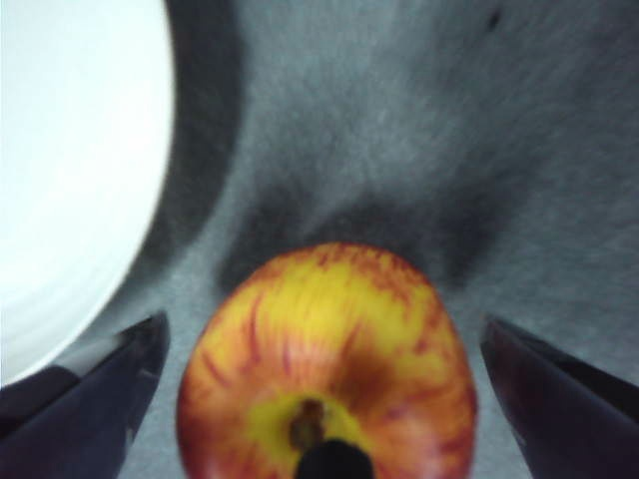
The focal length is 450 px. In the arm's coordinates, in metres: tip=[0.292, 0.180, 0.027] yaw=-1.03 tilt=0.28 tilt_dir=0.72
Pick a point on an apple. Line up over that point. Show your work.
Apple: at (324, 358)
Where the gripper would land: (327, 324)
Gap right in the image ≈ 0.002 m
Gap up in the image ≈ 0.007 m (measured in the arm's xy plane; from this camera angle, the point appears below the landing spot)
Image right, in the arm's axes = (cos(yaw), sin(yaw)) = (cos(-1.03), sin(-1.03)) = (0.515, -0.857)
Image up, in the arm's axes = (-sin(yaw), cos(yaw)) = (0.857, 0.515)
Move = gap right × image right + gap up × image up = 0.002 × (0.515, -0.857) + 0.007 × (0.857, 0.515) = (0.007, 0.002) m
Target = tip + move = (0.292, 0.180) + (0.007, 0.002) = (0.299, 0.182) m
Distance to move = √(0.007² + 0.002²) = 0.007 m
Lined up before the move (within 0.02 m)? 0.007 < 0.02, so yes
